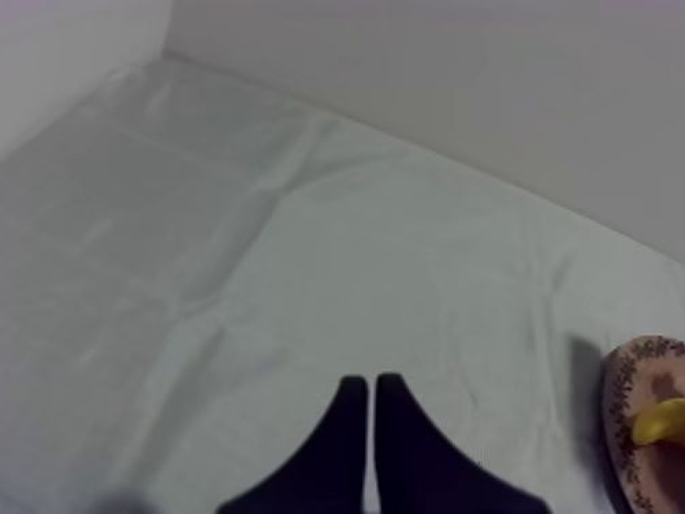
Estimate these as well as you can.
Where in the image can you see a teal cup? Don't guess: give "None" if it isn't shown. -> None
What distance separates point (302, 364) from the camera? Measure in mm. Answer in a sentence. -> Measured from the camera, point (302, 364) is 354 mm away.
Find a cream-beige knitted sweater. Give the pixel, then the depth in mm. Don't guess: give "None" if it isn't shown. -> None
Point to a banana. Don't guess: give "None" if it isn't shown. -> (680, 428)
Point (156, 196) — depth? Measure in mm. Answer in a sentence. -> Looking through the camera, point (156, 196) is about 448 mm away.
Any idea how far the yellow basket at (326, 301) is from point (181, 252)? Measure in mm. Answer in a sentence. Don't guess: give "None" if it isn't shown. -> None
